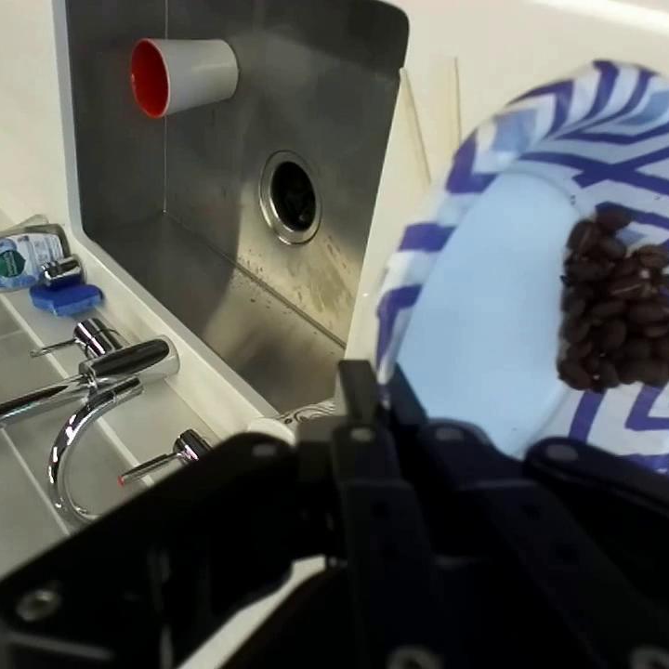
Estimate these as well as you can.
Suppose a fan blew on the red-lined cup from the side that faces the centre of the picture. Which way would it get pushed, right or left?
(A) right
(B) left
B
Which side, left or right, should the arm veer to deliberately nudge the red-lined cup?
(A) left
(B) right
A
